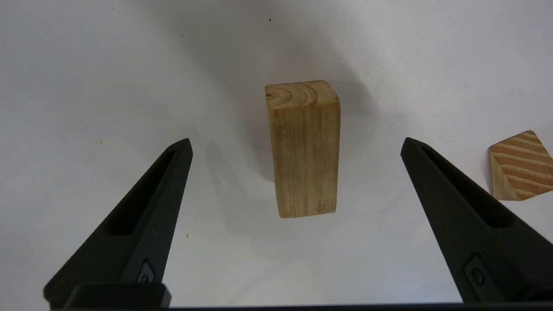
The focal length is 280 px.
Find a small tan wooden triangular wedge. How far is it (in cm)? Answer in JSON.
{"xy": [521, 159], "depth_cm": 16.2}
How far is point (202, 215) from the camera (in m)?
0.175
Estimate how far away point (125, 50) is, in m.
0.120
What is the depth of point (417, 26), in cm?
12.6
